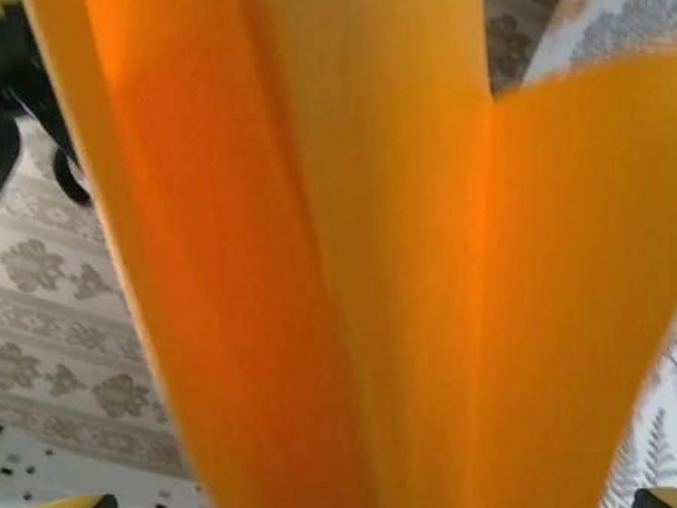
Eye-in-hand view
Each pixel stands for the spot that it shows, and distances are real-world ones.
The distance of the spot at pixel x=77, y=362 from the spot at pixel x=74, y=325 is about 48 millimeters.
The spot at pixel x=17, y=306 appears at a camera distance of 704 millimeters.
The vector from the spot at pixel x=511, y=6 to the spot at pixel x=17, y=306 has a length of 651 millimeters.
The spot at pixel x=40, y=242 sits 683 millimeters from the camera.
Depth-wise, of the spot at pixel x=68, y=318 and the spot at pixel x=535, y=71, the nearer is the spot at pixel x=535, y=71.
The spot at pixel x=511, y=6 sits 636 millimeters from the camera.
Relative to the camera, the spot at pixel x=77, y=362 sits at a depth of 725 millimeters.
